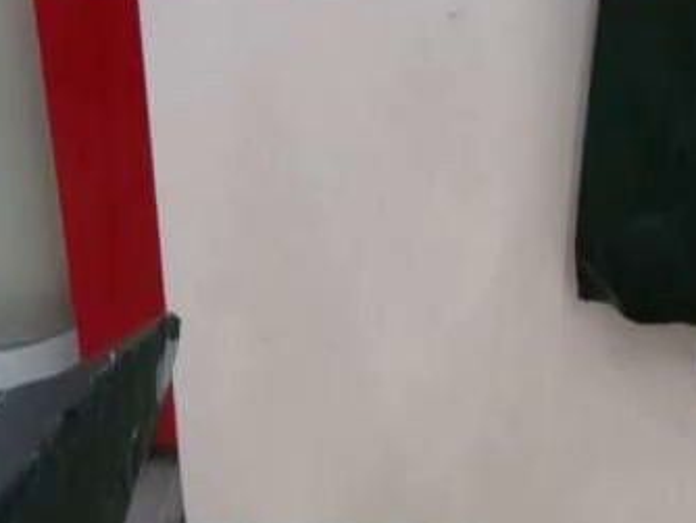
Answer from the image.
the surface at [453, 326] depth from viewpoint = 26.9 inches
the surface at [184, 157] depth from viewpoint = 26.1 inches
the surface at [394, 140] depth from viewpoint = 25.1 inches
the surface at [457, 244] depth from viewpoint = 25.9 inches
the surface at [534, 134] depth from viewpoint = 24.4 inches
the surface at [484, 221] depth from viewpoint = 25.6 inches
